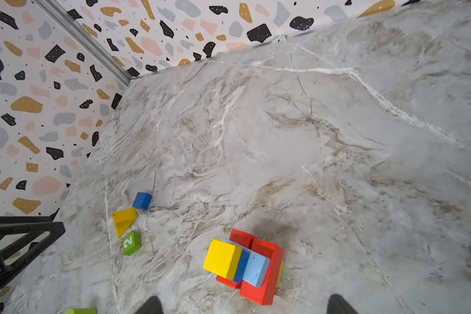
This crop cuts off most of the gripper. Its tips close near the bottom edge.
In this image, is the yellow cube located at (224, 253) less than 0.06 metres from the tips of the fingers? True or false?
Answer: False
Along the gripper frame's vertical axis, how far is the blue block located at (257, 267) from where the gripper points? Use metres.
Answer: Down by 0.087 metres
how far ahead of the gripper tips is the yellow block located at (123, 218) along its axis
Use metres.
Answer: 0.292 metres
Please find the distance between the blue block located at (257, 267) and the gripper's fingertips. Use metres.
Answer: 0.135 metres
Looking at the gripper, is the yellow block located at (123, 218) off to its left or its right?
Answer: Left
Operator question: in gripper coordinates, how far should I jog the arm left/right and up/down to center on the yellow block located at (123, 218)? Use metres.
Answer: Left by 0.234 metres, down by 0.164 metres
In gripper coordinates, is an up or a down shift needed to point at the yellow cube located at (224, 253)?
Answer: Down
